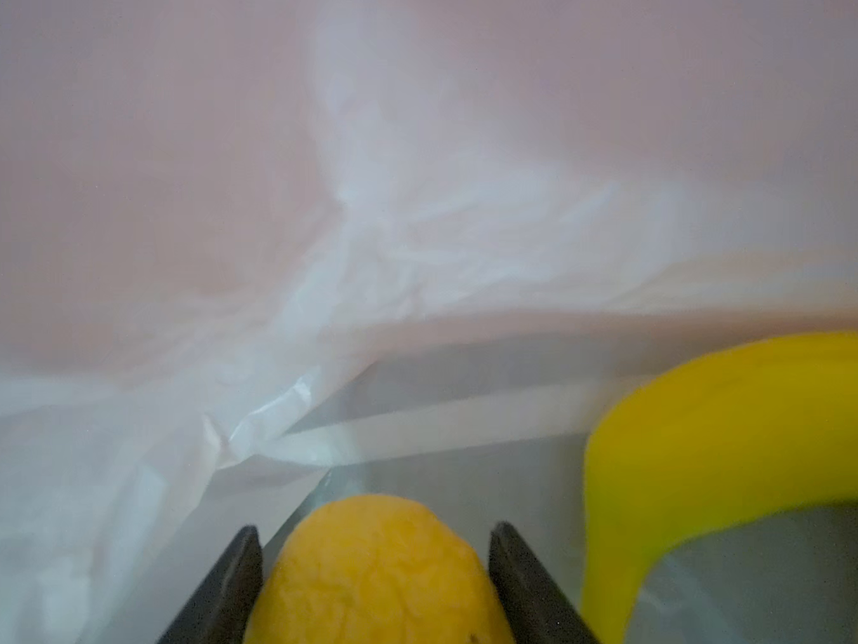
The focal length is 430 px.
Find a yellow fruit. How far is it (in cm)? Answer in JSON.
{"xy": [379, 613], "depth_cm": 7.2}
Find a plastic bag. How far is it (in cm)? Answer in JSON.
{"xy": [155, 179], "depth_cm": 19.7}
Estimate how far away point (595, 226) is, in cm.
12.4
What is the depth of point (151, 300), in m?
0.186
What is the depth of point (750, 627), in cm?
9.9
